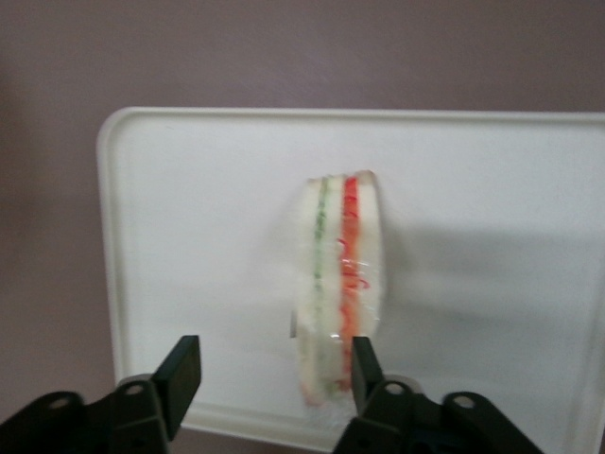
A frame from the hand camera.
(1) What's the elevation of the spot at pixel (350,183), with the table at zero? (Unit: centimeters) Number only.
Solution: 1.9
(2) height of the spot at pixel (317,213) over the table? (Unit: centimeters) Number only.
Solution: 3.7
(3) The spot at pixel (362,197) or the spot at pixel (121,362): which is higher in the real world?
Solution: spot at pixel (362,197)
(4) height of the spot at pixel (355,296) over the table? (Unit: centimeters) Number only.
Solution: 6.4
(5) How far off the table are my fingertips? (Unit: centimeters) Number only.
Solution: 12.3
